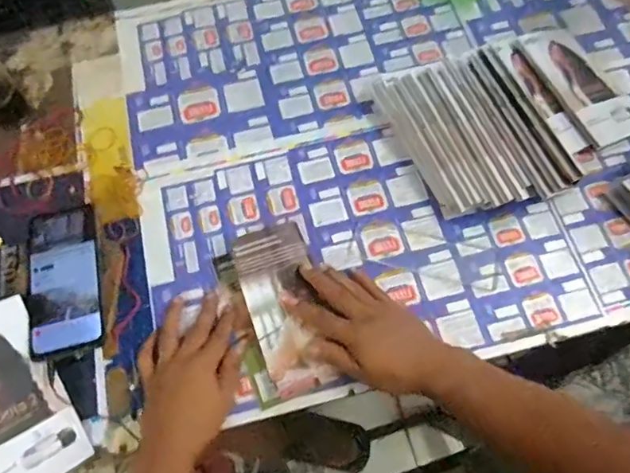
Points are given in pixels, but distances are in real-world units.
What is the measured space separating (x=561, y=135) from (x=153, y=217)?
1.681 ft

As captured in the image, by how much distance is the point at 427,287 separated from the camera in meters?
0.578

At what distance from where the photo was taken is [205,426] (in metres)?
0.480

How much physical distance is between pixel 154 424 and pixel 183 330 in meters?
0.101

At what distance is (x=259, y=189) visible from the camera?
0.623 metres

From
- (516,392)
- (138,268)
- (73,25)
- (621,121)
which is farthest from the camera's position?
(73,25)

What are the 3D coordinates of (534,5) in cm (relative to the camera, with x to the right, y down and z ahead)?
(32.0, -33.7, 73.8)

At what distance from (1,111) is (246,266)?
401mm

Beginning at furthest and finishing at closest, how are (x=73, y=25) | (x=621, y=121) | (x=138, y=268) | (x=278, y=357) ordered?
(x=73, y=25), (x=621, y=121), (x=138, y=268), (x=278, y=357)

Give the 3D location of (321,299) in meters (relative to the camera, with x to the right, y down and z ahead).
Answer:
(0.007, 0.066, 0.541)

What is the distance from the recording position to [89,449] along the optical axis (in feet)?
1.667

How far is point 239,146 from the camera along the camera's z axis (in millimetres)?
647

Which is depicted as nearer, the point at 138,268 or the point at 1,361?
the point at 1,361

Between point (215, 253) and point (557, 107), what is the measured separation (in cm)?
45.8

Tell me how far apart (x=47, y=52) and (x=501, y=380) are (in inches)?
28.23

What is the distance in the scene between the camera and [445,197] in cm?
61.1

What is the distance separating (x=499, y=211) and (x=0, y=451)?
0.573 meters

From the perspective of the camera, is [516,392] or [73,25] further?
[73,25]

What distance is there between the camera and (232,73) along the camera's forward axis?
0.689 m

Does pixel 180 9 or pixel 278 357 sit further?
pixel 180 9

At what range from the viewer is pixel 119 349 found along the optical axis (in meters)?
0.544

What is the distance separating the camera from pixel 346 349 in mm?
510

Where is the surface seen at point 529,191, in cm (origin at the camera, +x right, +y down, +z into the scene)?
(23.0, -4.9, 55.1)
